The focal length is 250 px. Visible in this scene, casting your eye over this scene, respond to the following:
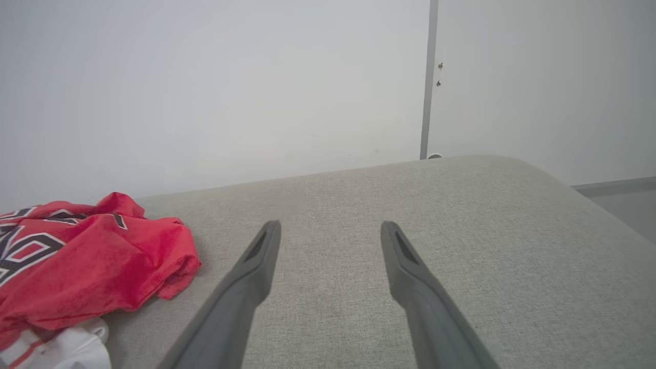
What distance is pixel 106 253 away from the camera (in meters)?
0.209

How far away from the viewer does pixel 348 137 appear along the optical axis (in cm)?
59.4

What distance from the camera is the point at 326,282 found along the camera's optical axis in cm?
23.6

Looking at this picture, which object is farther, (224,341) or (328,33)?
(328,33)

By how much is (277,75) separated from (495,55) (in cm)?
49.5

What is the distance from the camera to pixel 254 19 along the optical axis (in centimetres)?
46.8

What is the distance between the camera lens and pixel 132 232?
0.261 meters

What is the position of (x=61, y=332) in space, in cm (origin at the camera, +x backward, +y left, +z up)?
(-18.0, 20.1, -11.2)

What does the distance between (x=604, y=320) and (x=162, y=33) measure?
0.711 metres

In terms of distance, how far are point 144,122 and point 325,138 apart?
39.9 cm

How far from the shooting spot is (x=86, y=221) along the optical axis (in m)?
0.226

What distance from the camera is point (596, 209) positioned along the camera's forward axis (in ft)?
0.964

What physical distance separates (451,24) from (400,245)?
61.6 centimetres

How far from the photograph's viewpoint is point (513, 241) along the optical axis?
0.836ft

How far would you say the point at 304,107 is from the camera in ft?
1.823

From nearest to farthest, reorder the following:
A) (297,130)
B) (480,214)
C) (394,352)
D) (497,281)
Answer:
(394,352)
(497,281)
(480,214)
(297,130)

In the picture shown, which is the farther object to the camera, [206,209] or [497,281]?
[206,209]

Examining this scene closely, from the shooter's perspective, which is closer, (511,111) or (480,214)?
(480,214)

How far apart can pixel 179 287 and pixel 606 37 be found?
984 millimetres

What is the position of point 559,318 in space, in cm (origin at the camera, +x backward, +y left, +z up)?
(-18.7, -17.8, -10.2)

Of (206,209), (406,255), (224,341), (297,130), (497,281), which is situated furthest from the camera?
(297,130)

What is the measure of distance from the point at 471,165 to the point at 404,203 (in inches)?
6.32

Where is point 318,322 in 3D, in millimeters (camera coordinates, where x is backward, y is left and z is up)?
(-207, 8, -112)
